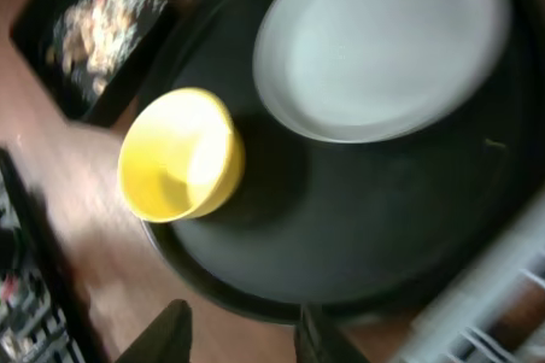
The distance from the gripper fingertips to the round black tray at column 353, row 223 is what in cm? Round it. 22
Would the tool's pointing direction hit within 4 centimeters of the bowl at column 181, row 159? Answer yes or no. No.
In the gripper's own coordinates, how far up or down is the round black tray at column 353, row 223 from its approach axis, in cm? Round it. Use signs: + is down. 9
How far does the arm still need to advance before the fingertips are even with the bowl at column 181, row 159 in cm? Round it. 29
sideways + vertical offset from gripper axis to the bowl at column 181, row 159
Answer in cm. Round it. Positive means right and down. -6, 8
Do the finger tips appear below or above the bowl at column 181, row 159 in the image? Below.
